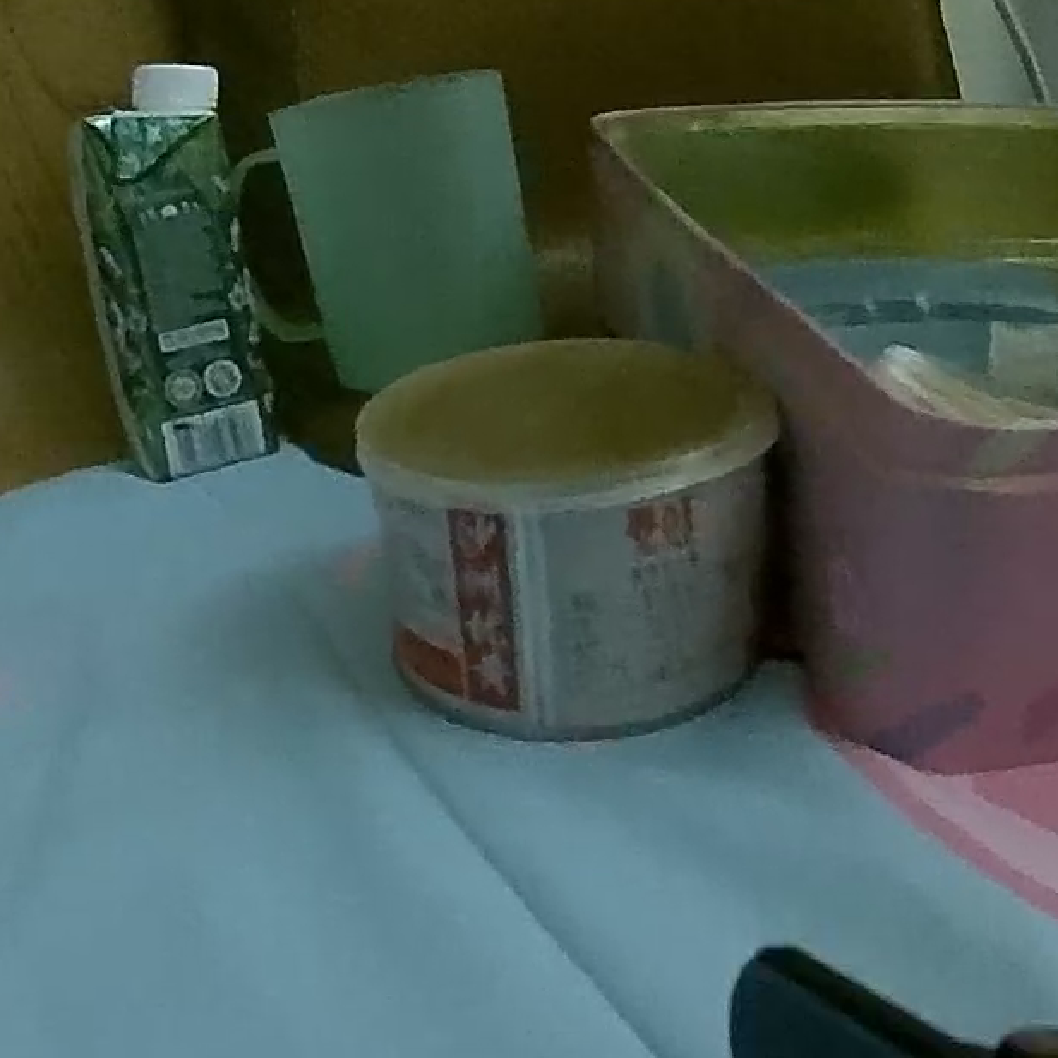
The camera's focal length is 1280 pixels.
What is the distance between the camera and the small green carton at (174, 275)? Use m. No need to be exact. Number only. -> 0.37
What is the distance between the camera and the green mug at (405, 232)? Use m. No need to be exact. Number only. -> 0.39
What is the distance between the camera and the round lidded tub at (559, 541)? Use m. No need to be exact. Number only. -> 0.21
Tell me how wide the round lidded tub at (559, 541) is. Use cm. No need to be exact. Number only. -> 7
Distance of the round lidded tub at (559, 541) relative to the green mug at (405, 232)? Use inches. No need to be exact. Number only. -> 8
